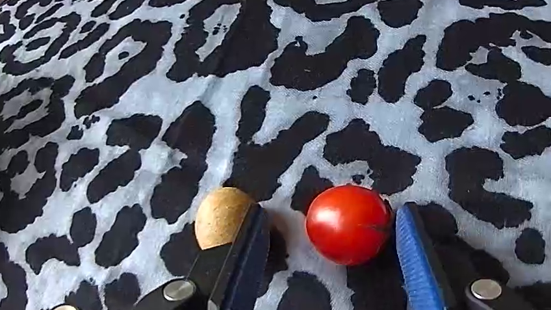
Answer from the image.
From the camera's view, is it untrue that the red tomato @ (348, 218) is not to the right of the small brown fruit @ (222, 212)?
yes
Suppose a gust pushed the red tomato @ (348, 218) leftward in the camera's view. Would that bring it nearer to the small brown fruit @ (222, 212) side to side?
yes
